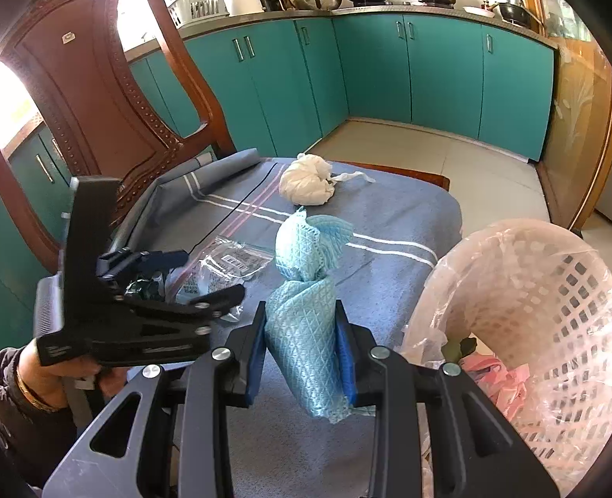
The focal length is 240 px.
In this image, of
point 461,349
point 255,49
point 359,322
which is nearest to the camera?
point 359,322

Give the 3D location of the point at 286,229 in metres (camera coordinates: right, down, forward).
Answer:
(-0.010, -0.010, 0.124)

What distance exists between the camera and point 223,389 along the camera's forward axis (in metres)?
0.063

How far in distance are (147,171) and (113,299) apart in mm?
298

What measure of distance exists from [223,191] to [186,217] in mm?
75

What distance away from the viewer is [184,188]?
342mm

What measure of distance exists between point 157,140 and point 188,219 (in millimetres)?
151

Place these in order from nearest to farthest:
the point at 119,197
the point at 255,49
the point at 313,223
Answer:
the point at 313,223
the point at 119,197
the point at 255,49

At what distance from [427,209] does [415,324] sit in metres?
0.153

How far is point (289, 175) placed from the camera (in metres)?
0.275

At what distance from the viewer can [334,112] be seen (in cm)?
128.0

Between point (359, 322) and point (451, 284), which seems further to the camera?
point (359, 322)

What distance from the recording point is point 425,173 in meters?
0.300

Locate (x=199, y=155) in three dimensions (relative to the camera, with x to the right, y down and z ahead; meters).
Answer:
(-0.187, -0.165, 0.375)

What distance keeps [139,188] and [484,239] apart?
445 millimetres

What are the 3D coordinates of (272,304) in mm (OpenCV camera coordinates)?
(-15, 25, 108)

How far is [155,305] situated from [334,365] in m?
0.110

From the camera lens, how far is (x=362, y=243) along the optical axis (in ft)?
0.776

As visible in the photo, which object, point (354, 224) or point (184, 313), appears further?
point (354, 224)

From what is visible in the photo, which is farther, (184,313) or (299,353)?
(184,313)

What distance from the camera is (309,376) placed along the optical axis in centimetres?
8.9

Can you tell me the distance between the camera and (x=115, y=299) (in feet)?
0.349

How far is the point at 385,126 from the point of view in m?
1.331
